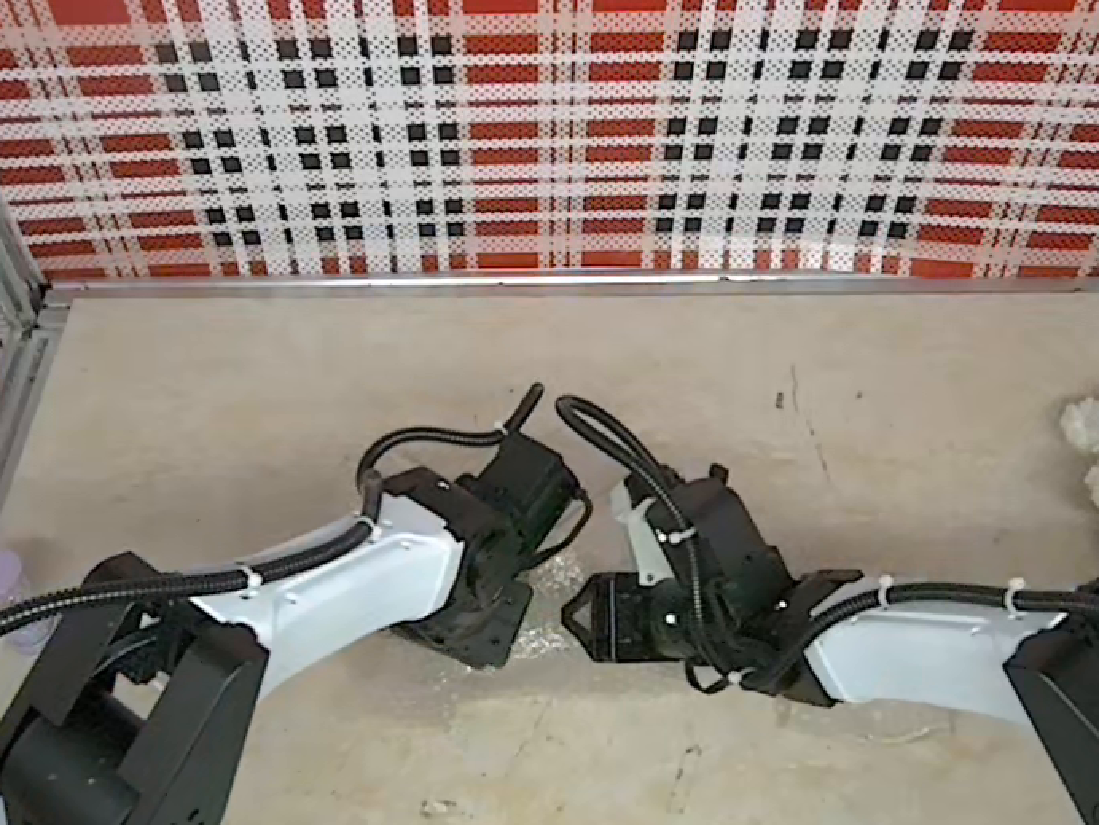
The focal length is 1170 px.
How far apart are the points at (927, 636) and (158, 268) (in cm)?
94.3
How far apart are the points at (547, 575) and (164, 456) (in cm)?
38.9
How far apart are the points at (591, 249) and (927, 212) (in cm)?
35.6
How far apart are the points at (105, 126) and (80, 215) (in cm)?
12.6
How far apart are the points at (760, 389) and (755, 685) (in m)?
0.485
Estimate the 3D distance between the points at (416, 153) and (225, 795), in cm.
76.6
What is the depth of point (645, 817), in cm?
88.3
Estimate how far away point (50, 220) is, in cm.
120.7
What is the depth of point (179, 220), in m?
1.229
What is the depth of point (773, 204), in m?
1.231
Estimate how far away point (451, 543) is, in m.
0.656
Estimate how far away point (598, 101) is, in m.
1.121
